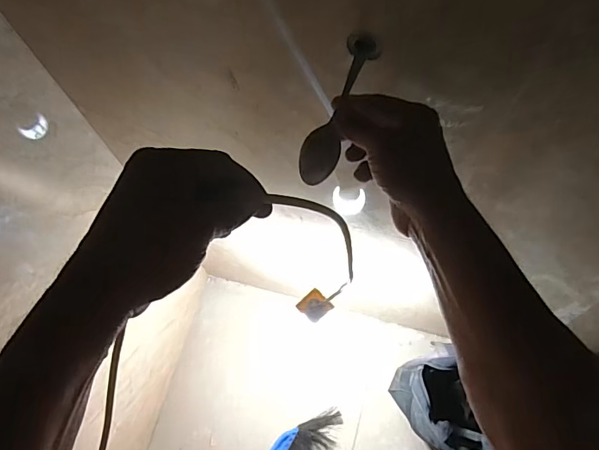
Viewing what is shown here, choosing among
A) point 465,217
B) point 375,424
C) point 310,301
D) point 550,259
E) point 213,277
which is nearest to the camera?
point 465,217

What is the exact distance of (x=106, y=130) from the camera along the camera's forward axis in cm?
71.1

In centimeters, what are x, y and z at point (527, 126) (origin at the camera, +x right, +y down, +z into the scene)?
(22.5, -9.6, 44.4)

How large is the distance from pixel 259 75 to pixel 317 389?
1.009 meters

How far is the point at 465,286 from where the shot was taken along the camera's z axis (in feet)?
1.113

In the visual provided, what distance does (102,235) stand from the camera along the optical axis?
0.852 ft

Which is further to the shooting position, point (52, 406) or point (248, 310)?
point (248, 310)

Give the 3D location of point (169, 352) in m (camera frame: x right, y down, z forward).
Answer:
(-0.366, 0.361, 1.234)

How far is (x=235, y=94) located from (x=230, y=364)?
944mm

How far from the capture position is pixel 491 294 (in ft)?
1.093

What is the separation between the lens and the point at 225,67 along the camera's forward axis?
1.671 ft

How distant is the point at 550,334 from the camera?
316mm

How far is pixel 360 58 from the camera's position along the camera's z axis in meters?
0.432

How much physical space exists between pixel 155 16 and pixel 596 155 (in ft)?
1.540

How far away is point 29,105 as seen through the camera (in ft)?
1.949

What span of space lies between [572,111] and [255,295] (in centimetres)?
103.7

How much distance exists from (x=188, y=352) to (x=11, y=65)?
929 mm

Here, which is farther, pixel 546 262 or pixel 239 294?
pixel 239 294

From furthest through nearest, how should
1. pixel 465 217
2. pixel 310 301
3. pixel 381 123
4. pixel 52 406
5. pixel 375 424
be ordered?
pixel 375 424, pixel 310 301, pixel 381 123, pixel 465 217, pixel 52 406

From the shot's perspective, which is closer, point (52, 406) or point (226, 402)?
point (52, 406)

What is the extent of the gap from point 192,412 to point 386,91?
3.613 ft

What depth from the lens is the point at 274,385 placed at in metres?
1.279

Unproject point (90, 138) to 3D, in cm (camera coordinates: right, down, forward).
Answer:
(-32.7, -13.4, 71.0)
